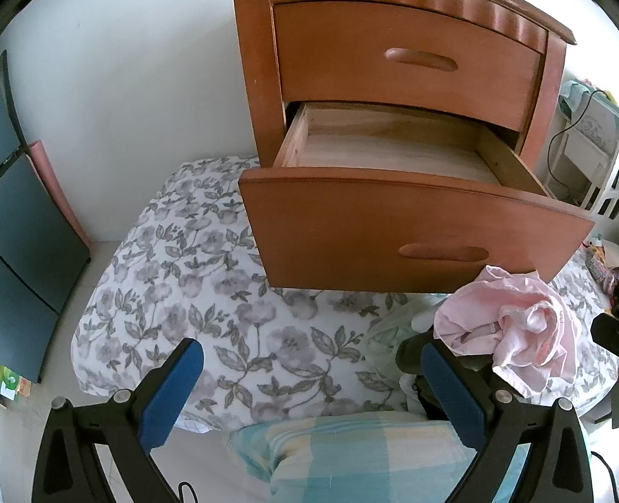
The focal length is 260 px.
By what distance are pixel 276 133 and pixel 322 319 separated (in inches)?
11.63

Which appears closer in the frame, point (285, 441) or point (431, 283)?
point (285, 441)

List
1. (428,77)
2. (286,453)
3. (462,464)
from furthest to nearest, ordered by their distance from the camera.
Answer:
(428,77) > (286,453) > (462,464)

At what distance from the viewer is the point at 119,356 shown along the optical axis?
1.178 feet

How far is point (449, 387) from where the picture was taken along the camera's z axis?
0.252 ft

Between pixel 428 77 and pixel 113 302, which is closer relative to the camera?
pixel 428 77

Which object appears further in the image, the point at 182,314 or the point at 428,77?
the point at 182,314

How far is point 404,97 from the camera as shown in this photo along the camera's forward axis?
29.6 centimetres

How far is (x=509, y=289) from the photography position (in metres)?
0.193

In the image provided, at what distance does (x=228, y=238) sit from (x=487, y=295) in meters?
0.480

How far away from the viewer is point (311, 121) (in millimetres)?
439

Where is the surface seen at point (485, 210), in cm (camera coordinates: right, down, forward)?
(15.0, -3.7, 18.4)

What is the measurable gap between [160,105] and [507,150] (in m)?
0.950

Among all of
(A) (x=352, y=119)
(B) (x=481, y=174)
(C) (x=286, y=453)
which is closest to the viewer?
(C) (x=286, y=453)

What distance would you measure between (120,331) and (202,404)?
9.39 inches

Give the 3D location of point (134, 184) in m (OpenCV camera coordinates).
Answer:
(-0.761, -0.305, 0.918)

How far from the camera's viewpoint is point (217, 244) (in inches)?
20.66

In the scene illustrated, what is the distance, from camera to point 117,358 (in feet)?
1.169

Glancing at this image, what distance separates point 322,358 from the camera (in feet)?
1.176

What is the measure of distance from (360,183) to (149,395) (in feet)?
0.593

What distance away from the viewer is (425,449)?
14.7 centimetres

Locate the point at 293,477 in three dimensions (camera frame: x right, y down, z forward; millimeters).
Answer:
(-13, 186, 153)

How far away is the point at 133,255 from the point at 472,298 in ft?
2.186
